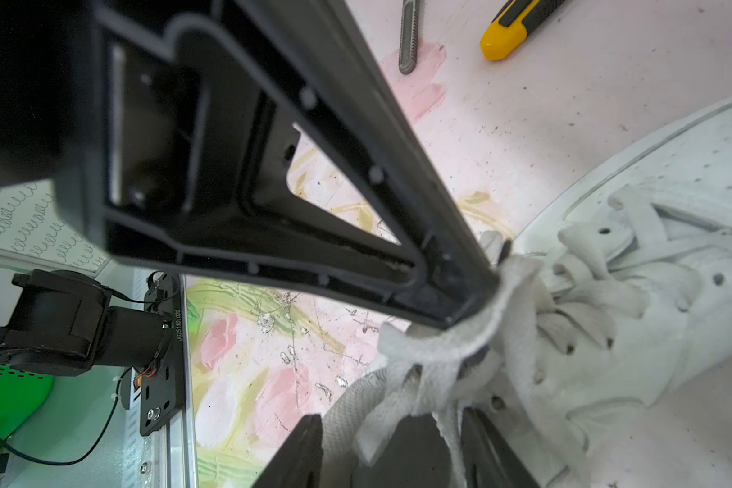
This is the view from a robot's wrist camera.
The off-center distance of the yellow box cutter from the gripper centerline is 9.9 cm right.
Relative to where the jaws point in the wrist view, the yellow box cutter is 13.2 cm up.
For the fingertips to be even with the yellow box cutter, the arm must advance 22.6 cm.
